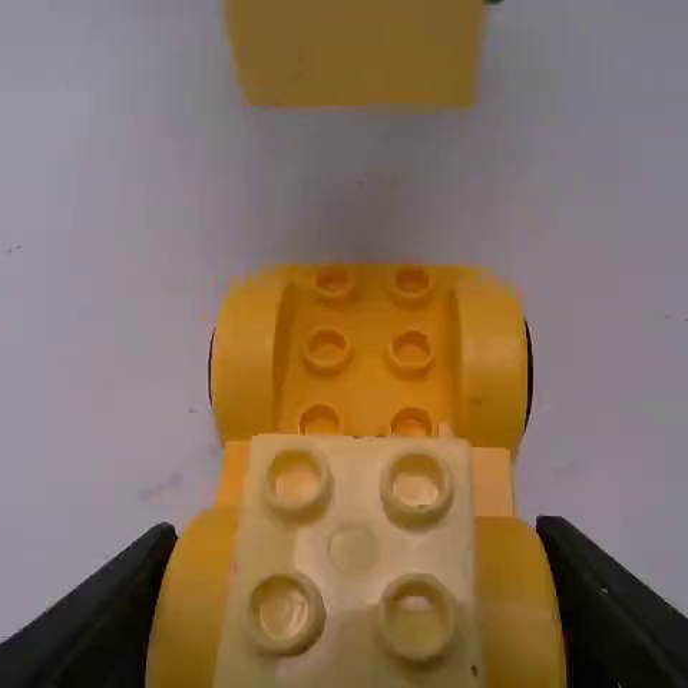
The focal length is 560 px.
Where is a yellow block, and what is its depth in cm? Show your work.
Pixel: (304, 53)
Edges: (234, 53), (479, 53)
Apparent size = 479 − 234 = 245 px
Actual size ≈ 3.8 cm
Depth = focal length × actual size ÷ apparent size = 560 × 3.8 ÷ 245 = 8.7 cm
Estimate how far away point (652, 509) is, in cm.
11.1
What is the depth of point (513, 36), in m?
0.200
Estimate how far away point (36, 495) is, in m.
0.118
